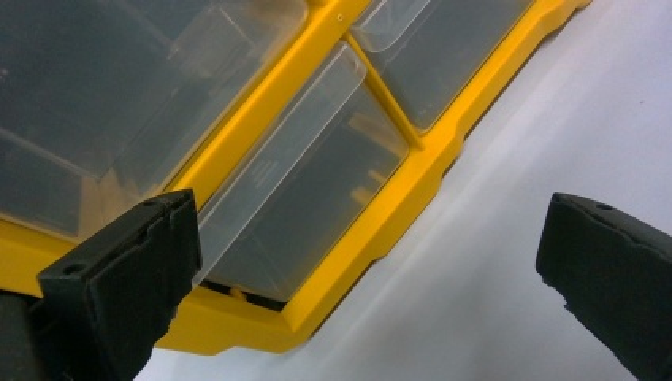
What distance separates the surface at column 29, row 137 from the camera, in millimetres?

About 94 millimetres.

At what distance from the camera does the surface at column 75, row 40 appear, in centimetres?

Somewhere near 9.1 centimetres.

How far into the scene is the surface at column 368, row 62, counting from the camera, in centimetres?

The camera is 14.3 centimetres from the surface at column 368, row 62.

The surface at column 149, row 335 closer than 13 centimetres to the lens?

Yep

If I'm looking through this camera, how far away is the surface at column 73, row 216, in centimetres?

10.9 centimetres, roughly.

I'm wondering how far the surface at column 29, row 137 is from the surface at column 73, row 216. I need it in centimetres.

It comes to 2.7 centimetres.

